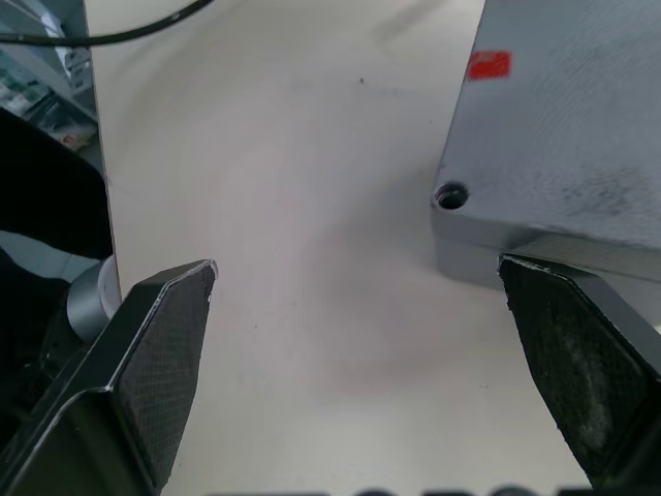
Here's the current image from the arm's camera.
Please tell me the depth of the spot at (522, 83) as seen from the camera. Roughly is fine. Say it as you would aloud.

Ten centimetres.

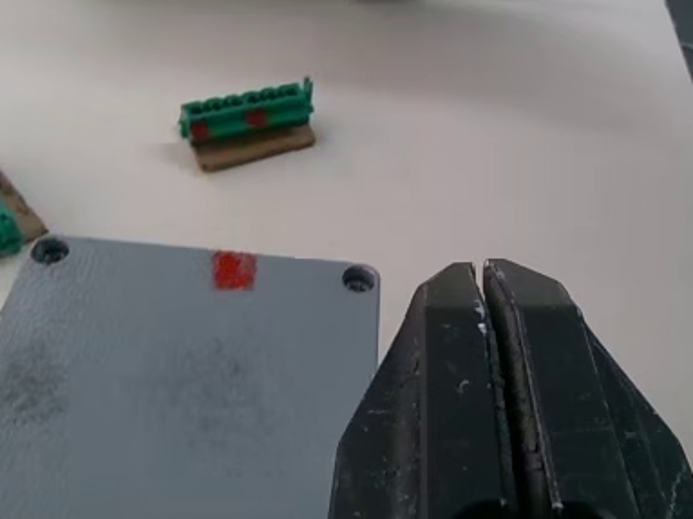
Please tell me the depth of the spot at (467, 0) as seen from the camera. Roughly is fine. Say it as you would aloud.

Thirty centimetres.

